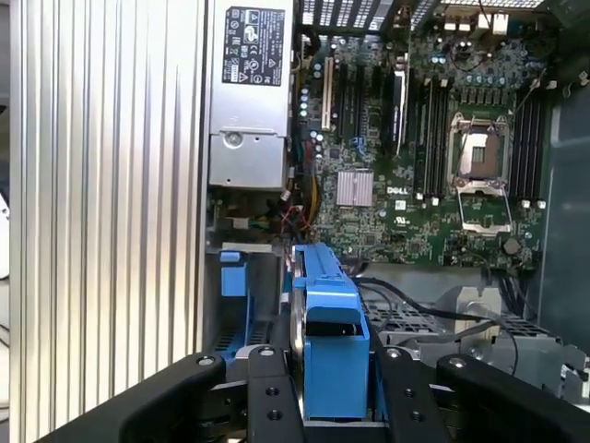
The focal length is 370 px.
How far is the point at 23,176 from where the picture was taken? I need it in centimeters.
47.5
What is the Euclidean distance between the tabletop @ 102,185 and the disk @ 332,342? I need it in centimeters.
45.7
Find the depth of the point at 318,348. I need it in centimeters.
11.4
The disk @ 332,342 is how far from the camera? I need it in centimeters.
11.5
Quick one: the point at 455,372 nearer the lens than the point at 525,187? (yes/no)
yes
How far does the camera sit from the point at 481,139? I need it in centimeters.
45.4
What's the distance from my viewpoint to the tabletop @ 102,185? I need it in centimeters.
47.6
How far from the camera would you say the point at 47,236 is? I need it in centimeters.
47.9
